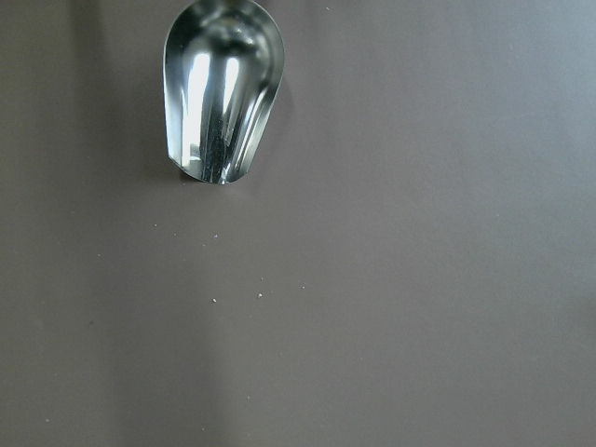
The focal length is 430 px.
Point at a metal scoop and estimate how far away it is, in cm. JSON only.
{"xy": [224, 46], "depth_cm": 35.6}
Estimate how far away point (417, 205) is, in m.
0.380
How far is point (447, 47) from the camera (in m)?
0.388
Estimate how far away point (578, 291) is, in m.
0.380
